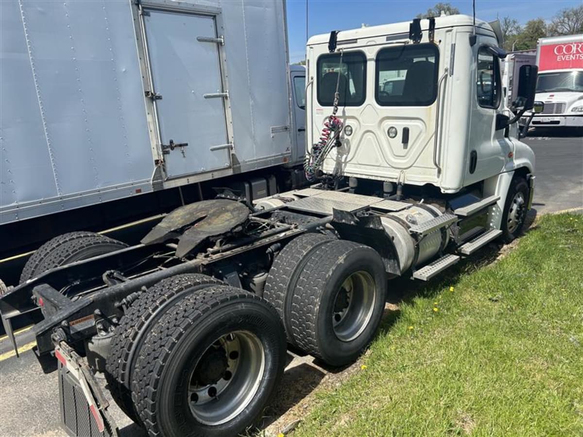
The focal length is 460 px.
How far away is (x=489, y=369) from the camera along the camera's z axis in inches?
137

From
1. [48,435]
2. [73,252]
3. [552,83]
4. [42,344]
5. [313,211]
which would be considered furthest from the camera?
[552,83]

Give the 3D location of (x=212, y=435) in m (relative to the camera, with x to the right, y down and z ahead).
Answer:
(-0.47, 1.31, 2.77)

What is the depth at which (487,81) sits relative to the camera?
5.15 meters

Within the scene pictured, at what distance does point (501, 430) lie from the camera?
9.45 feet

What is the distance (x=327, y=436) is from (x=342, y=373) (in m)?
0.80

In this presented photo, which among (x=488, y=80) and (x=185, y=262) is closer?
(x=185, y=262)

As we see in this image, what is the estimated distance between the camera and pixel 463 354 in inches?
144

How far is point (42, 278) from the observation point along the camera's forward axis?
3.48 meters

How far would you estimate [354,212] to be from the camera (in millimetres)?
4324

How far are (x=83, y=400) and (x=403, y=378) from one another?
7.14 ft

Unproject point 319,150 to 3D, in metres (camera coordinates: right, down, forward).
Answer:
(0.35, -0.84, 5.69)

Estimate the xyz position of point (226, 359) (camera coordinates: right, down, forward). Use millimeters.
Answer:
(-424, 916, 2996)

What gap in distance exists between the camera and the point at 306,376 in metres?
3.71

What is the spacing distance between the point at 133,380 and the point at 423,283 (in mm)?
3655

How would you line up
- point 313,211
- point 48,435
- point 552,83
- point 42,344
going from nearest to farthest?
point 42,344 < point 48,435 < point 313,211 < point 552,83

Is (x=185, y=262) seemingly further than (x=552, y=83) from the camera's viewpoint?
No

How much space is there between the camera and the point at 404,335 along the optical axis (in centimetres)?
408

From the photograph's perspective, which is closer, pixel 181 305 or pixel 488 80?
pixel 181 305

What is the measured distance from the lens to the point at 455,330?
4.12 m

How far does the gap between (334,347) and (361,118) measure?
2.90 m

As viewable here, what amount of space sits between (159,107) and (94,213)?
1.57 metres

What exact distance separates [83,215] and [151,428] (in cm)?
381
